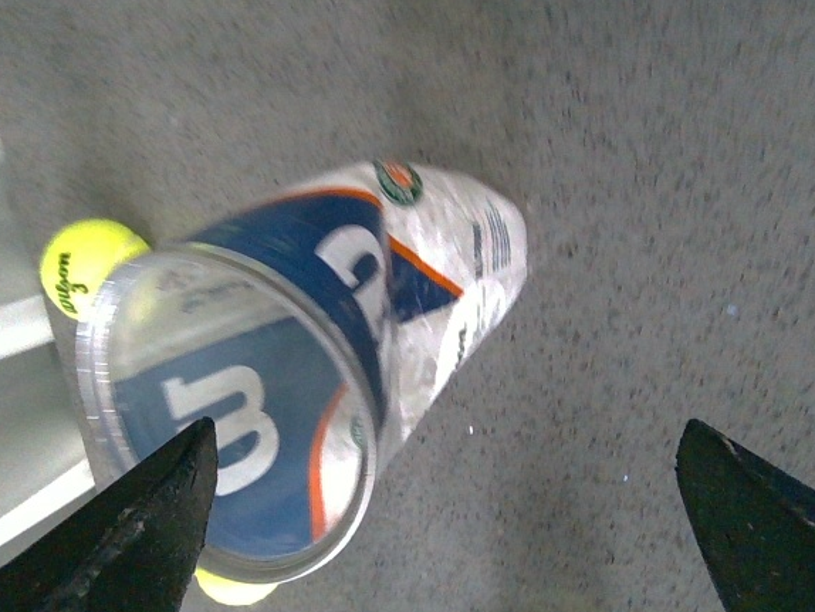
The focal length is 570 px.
The gripper's remaining advance to be level with the ball near (88,247) is 25.5cm.
Compared with the jaws, the ball near (88,247) is off to the left.
